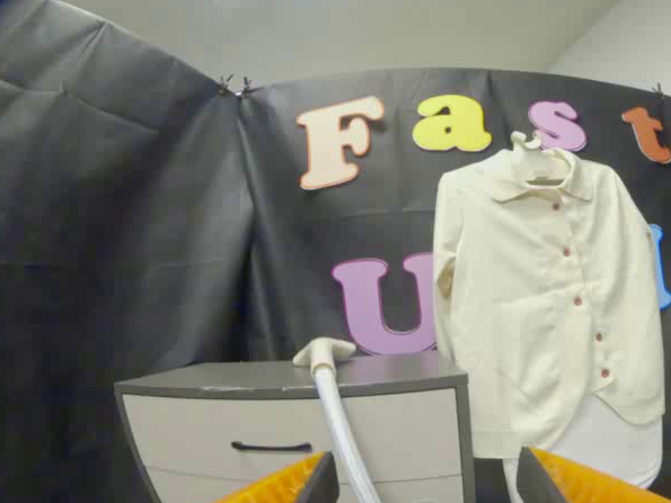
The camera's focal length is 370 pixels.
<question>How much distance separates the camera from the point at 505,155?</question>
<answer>around 638 millimetres</answer>
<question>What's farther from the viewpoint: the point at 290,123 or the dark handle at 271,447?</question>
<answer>the point at 290,123</answer>
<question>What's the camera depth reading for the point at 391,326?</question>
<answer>around 925 millimetres</answer>
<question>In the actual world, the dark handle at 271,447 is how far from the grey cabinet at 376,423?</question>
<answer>around 140 millimetres</answer>
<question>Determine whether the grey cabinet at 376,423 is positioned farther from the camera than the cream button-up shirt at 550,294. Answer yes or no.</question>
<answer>no</answer>
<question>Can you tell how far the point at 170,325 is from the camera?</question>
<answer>around 754 millimetres</answer>
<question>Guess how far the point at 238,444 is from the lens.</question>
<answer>around 399 millimetres</answer>
